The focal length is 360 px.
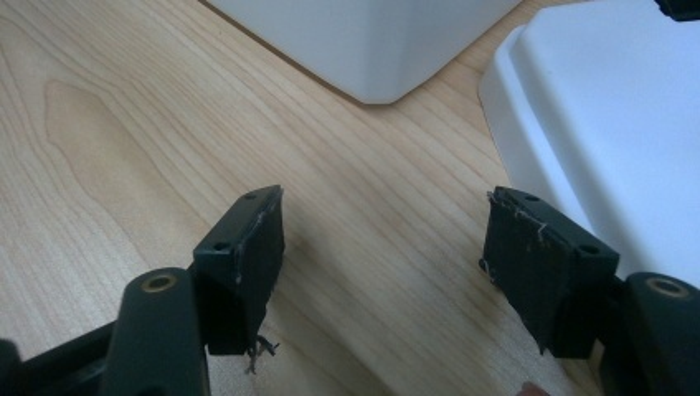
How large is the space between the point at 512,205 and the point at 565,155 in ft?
0.11

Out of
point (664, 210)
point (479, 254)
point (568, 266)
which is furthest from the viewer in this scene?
point (479, 254)

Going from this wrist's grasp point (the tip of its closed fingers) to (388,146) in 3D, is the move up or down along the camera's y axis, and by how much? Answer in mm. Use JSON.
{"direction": "up", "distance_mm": 25}

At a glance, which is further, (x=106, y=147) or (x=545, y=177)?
(x=106, y=147)

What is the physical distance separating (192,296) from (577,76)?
11.6cm

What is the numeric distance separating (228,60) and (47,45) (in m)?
0.08

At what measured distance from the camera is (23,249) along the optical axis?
10.8cm

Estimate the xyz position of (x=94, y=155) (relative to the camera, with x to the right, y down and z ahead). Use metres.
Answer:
(-0.090, -0.015, 0.126)

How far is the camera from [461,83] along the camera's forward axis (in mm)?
143

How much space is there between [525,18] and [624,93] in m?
0.08

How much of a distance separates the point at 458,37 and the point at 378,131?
0.05m

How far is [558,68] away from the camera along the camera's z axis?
0.11 meters

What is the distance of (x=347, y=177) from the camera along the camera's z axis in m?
0.12

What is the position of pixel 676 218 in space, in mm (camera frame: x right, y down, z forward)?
(76, 5, 83)

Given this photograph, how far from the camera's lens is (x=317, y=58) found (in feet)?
0.42

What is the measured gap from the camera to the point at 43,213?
4.50 inches

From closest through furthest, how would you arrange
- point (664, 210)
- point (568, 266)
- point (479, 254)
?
point (568, 266)
point (664, 210)
point (479, 254)

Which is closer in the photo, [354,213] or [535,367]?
[535,367]

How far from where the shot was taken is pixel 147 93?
141 millimetres

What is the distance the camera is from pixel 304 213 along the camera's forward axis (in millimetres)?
115

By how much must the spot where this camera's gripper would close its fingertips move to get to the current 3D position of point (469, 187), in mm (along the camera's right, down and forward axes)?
(31, -10, 7)

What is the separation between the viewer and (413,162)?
12.4 cm

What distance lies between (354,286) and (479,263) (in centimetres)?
3.8

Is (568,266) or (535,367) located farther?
(535,367)

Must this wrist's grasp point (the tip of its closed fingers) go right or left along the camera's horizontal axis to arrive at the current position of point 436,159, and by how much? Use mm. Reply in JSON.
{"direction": "right", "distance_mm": 22}

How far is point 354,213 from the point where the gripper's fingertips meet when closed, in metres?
0.008

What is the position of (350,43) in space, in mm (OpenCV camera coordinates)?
(0, -47, 110)
